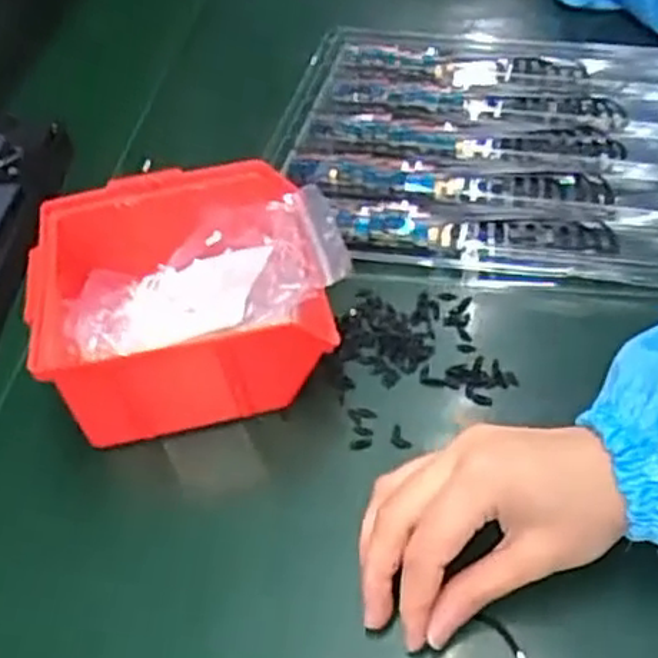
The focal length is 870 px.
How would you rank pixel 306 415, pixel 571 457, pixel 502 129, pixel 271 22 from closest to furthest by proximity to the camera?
pixel 571 457
pixel 306 415
pixel 502 129
pixel 271 22

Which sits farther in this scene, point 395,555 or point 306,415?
point 306,415

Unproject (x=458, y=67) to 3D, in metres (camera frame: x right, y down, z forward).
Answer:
(0.091, -0.179, 0.603)

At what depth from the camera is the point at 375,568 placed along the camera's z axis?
34.8 cm

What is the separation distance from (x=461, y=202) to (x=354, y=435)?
0.160 m

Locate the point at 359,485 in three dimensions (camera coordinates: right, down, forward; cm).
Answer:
(1.5, 7.3, 40.5)

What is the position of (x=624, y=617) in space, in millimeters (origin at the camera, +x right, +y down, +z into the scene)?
(119, 116, 335)

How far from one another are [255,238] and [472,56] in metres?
0.246

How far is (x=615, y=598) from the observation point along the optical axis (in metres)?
0.339

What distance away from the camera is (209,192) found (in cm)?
47.8

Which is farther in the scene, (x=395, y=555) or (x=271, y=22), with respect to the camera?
(x=271, y=22)

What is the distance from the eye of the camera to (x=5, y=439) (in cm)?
42.0

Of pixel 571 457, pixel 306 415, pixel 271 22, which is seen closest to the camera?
pixel 571 457

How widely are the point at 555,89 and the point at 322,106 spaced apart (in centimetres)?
15.5

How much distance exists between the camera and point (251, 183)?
0.479 metres

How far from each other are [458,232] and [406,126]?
10.9 centimetres

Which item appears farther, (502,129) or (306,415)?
(502,129)

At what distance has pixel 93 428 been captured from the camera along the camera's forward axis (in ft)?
1.403

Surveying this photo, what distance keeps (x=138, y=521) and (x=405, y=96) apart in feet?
1.088

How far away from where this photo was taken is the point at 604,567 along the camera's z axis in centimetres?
34.3

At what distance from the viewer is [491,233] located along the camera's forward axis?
0.485 metres

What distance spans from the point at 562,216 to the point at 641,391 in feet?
0.558

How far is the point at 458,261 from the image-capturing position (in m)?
0.481
